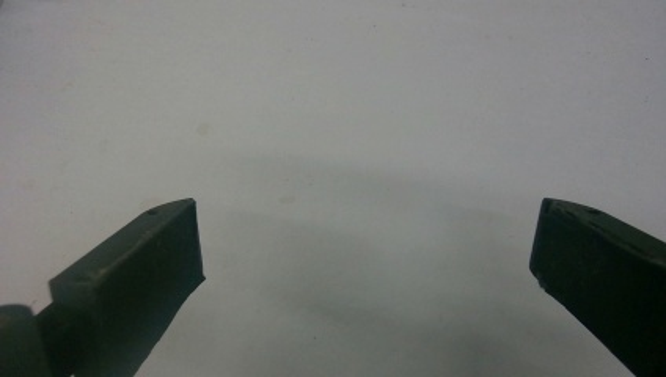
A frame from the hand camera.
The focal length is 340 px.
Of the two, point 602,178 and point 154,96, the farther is point 154,96.
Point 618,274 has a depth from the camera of 2.6 inches.
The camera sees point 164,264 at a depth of 2.9 inches.
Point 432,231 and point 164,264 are 3.5 inches apart.
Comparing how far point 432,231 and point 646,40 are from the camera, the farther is point 646,40.
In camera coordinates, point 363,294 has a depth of 4.5 inches.
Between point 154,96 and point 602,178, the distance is 8.0 inches.
